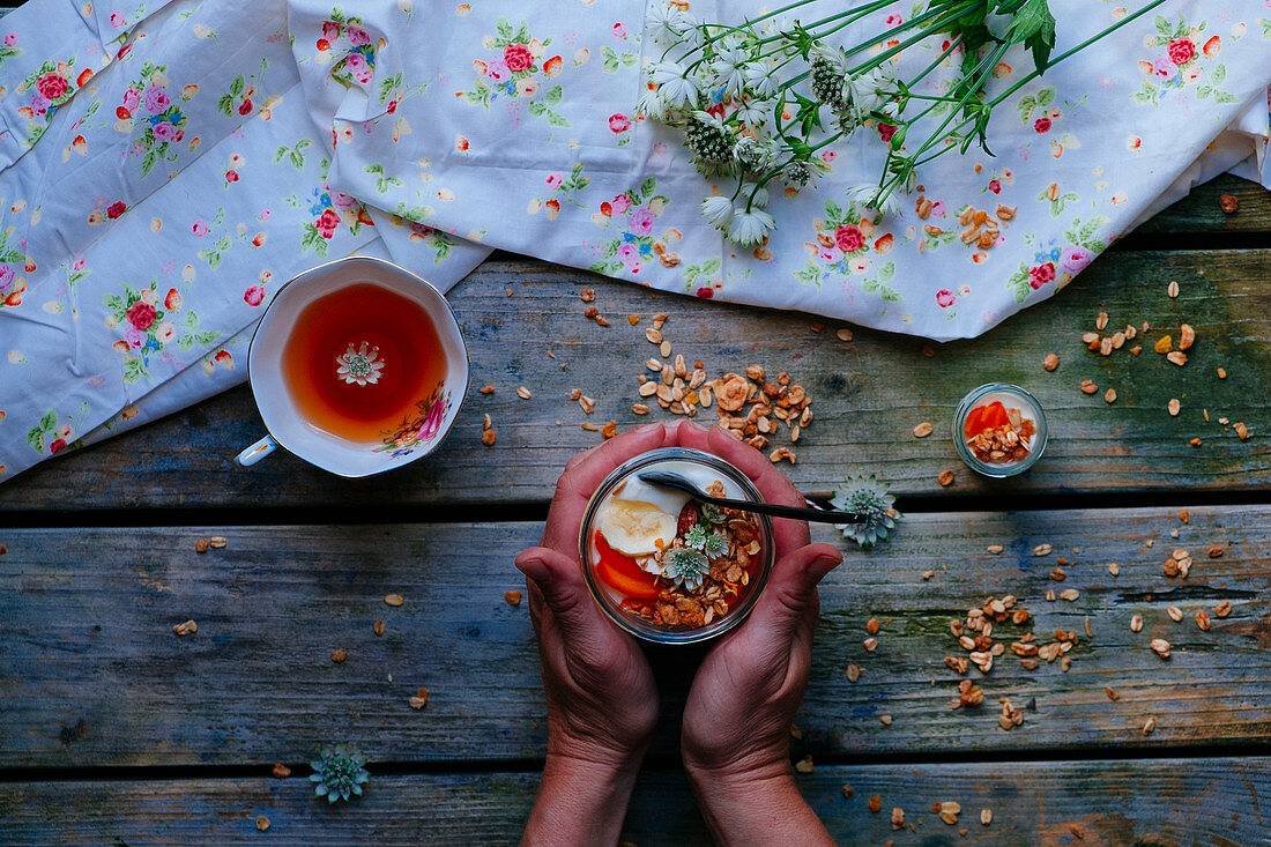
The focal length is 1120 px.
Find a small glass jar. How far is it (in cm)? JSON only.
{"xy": [734, 491], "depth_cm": 46.6}
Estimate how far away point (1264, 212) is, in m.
0.548
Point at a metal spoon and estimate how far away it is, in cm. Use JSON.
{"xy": [748, 504], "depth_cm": 44.7}
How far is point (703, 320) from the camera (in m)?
0.545
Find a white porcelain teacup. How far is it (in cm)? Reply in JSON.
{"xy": [356, 368], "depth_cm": 51.8}
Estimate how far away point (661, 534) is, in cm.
45.6
